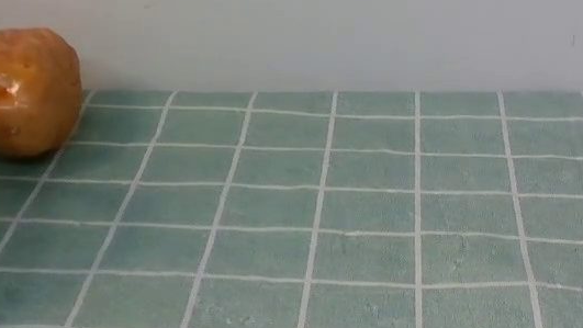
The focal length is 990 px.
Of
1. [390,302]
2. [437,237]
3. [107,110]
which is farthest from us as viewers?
[107,110]

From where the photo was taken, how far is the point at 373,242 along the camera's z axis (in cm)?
44.8

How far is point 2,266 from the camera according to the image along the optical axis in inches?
17.52

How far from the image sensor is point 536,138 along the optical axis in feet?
1.73

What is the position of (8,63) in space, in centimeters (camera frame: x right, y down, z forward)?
(-14.0, -5.0, 49.9)

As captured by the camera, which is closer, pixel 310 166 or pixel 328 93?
pixel 310 166

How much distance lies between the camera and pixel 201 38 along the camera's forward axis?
58.1cm

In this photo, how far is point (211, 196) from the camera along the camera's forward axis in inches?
19.20

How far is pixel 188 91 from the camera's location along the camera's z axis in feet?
1.95

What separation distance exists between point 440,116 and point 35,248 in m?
0.23

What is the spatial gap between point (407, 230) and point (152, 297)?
0.396ft

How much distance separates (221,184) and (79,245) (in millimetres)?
79

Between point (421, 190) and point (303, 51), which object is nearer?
point (421, 190)

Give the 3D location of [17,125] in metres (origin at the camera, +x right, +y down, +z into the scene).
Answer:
(-0.135, -0.019, 0.494)

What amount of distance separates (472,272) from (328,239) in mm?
68

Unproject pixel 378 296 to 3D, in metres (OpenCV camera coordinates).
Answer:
(0.036, 0.056, 0.413)

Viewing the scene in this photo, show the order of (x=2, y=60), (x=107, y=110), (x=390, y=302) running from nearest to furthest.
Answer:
(x=390, y=302) < (x=2, y=60) < (x=107, y=110)

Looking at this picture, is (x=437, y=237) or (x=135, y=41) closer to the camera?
(x=437, y=237)

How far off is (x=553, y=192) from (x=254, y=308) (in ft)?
0.54

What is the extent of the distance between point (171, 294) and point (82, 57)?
22.3 centimetres

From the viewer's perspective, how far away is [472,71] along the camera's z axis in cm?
57.7

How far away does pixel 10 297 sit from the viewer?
42.3 centimetres

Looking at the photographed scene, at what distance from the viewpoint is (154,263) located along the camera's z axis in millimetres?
440
